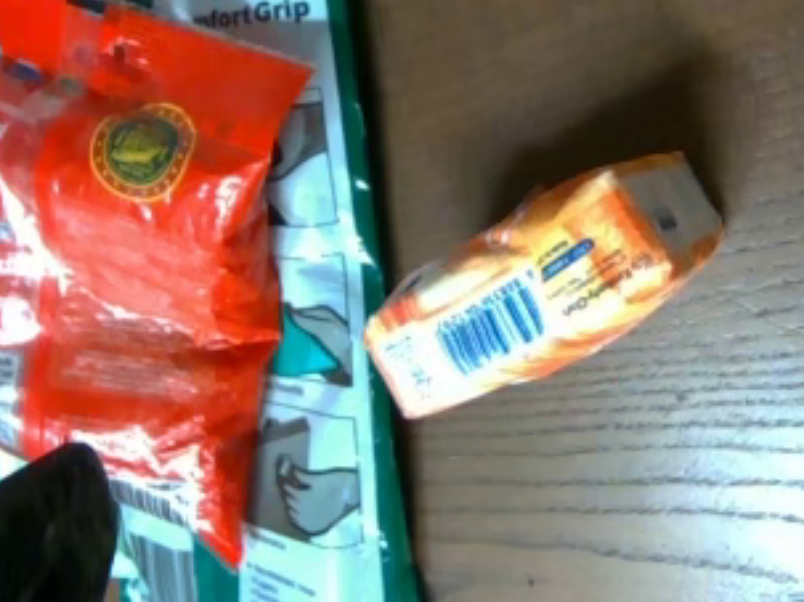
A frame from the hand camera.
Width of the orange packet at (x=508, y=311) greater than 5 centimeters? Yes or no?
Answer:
No.
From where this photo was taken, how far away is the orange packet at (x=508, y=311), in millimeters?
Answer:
178 millimeters.
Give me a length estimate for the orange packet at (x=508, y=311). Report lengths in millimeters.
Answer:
83 millimeters.
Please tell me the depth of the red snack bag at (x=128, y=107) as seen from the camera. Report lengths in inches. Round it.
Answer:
9 inches.
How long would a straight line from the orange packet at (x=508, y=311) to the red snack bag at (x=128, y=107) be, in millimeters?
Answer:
120 millimeters.
